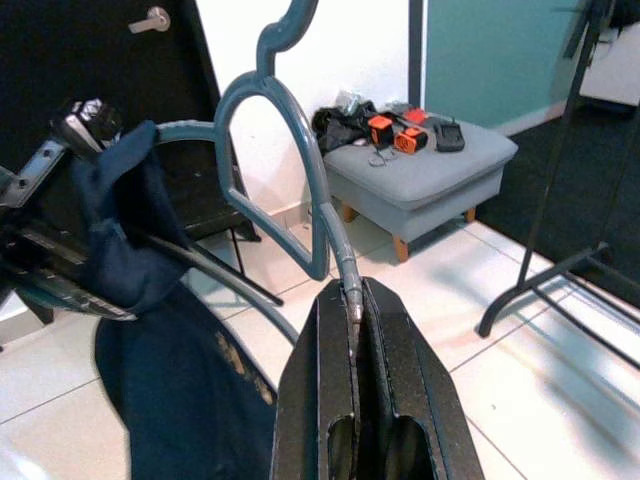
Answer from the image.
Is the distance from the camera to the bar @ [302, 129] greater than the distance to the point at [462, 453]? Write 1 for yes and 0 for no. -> 1
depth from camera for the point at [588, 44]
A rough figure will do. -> 75 centimeters.
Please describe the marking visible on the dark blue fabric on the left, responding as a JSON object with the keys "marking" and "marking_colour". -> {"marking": "a blurred strip of lettering or print", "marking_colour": "tan"}
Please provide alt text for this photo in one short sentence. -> A dark gripper meets a curved hook of a hanger in a room with a tiled floor and a small ottoman.
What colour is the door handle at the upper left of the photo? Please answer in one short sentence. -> The door handle is silver.
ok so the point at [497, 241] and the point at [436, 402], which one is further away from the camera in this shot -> The point at [497, 241].
